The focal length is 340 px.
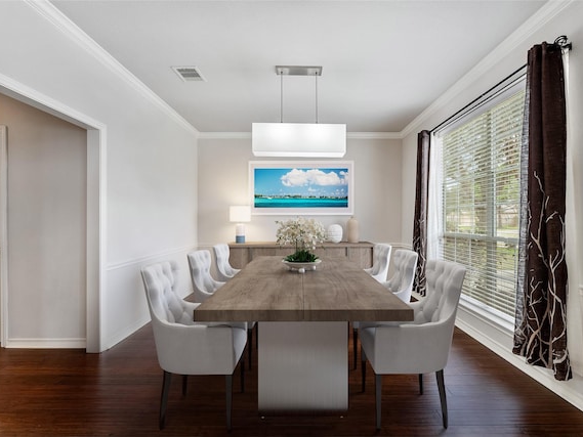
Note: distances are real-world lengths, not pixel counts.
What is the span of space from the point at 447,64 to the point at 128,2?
2.75m

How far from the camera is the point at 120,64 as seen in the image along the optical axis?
10.7 feet

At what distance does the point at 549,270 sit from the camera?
2.17 meters

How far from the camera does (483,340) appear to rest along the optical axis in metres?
3.33

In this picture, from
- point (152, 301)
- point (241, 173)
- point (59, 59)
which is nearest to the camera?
point (152, 301)

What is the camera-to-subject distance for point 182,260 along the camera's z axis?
5.26 m

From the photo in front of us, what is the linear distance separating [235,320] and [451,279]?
4.42ft

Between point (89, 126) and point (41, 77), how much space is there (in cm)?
60

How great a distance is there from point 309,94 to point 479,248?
255 centimetres

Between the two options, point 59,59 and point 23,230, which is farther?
point 23,230

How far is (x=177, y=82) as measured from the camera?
12.0ft

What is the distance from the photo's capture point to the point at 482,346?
129 inches

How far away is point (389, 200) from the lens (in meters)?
5.85

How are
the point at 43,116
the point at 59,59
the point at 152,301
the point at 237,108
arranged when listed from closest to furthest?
the point at 152,301 < the point at 59,59 < the point at 43,116 < the point at 237,108

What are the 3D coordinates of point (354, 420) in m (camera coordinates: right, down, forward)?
(0.38, 1.24, 2.07)

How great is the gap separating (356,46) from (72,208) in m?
2.96

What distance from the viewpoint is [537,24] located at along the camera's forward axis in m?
2.45

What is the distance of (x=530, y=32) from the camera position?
255cm

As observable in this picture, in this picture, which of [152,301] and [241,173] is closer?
[152,301]

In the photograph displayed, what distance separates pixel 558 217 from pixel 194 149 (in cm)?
505

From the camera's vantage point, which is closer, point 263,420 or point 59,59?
point 263,420

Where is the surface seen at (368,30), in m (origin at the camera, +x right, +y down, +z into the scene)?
(0.60, -1.46, 2.61)

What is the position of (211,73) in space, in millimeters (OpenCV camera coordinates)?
(-800, -1461, 3414)
